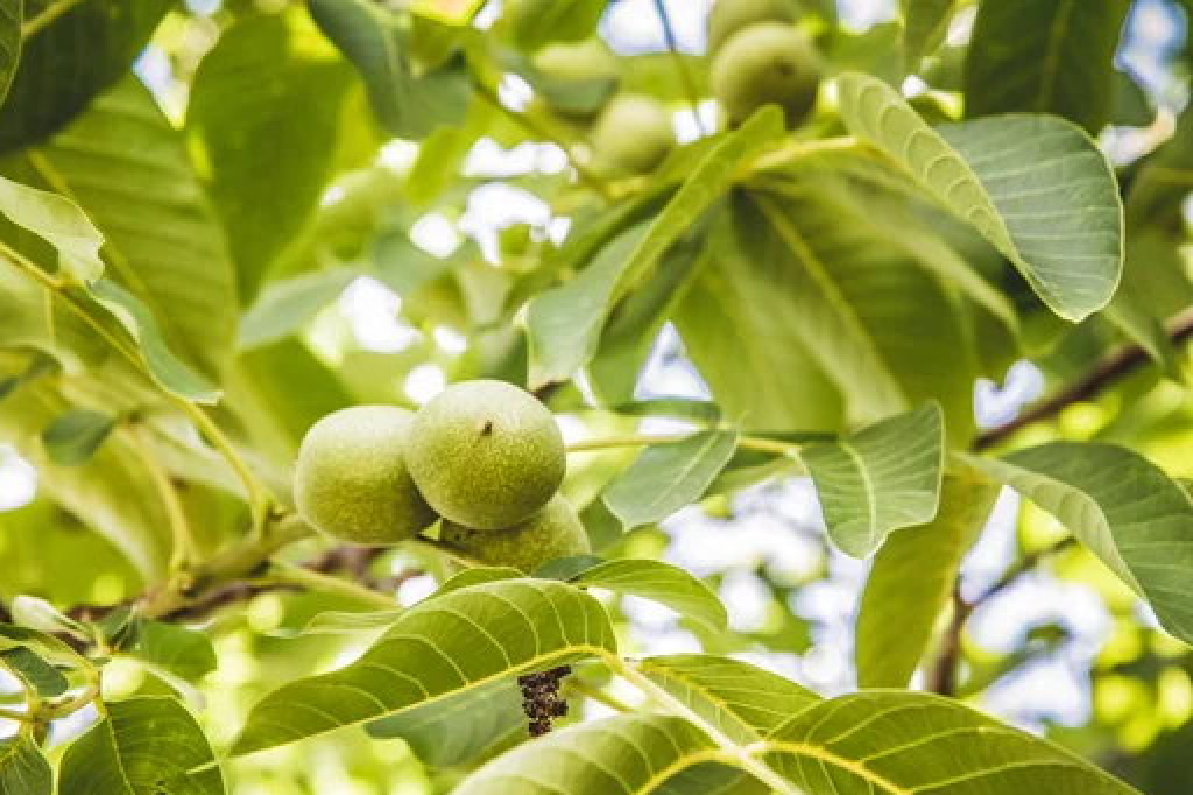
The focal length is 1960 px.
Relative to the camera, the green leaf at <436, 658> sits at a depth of 0.447 m.
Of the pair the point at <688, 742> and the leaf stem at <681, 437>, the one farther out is the leaf stem at <681, 437>.
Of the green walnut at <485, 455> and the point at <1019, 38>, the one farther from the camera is the point at <1019, 38>.
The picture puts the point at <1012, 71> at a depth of 0.614 m.
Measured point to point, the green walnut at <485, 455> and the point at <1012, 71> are 0.232 m apart.
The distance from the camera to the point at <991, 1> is 0.602 m.
